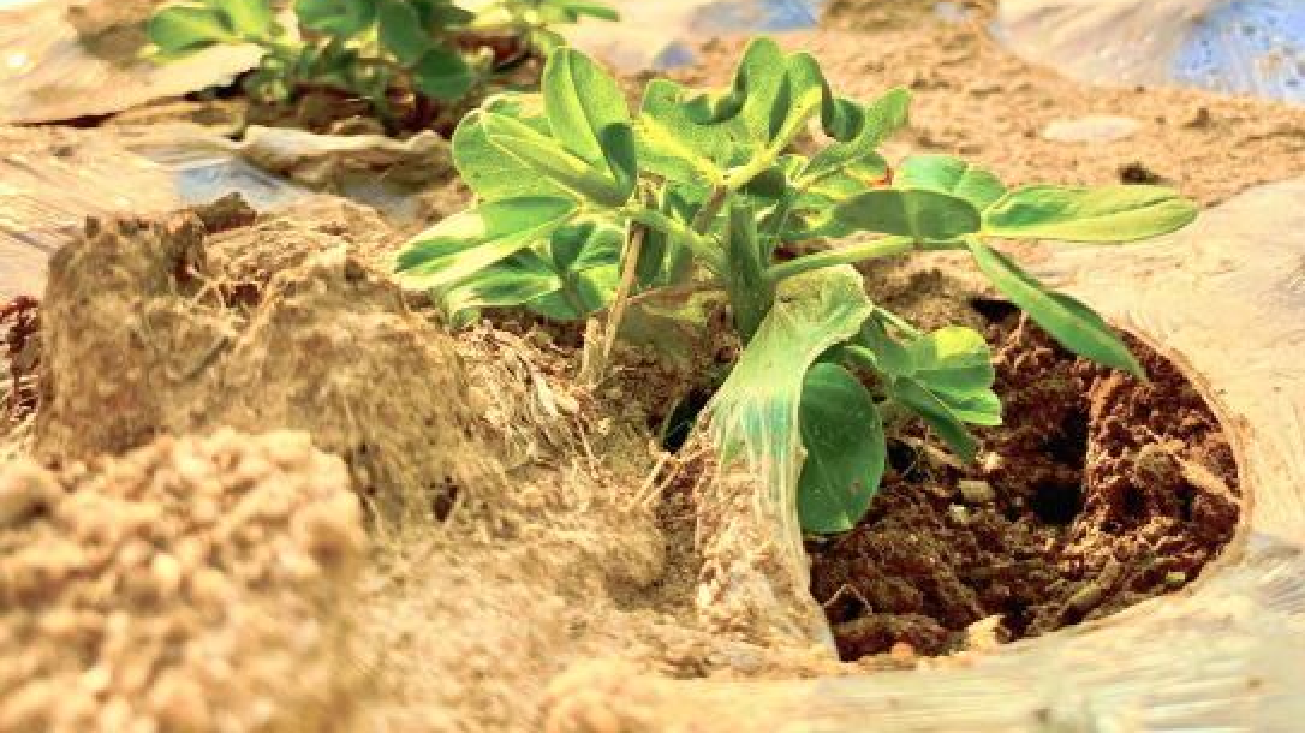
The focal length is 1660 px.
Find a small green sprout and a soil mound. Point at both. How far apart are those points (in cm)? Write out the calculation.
Small green sprout: pixel (763, 248), depth ≈ 32.1 cm
Soil mound: pixel (258, 352), depth ≈ 26.1 cm
Offset across the image ≈ 7.9 cm
Depth offset = 32.1 − 26.1 = 6.0 cm
Straight-line distance = √(offset across the image² + depth offset²) = √(7.9² + 6.0²) = 9.9 cm
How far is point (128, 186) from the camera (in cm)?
41.1
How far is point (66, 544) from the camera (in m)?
0.219
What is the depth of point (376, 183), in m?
0.448
